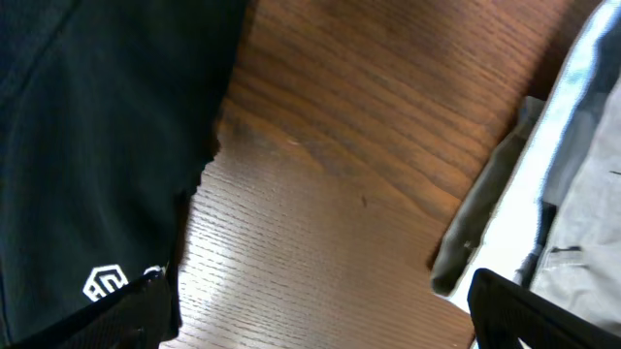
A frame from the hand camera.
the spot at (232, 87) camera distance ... 18.3 cm
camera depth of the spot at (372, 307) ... 22.0 cm
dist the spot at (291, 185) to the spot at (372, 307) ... 10.5 cm
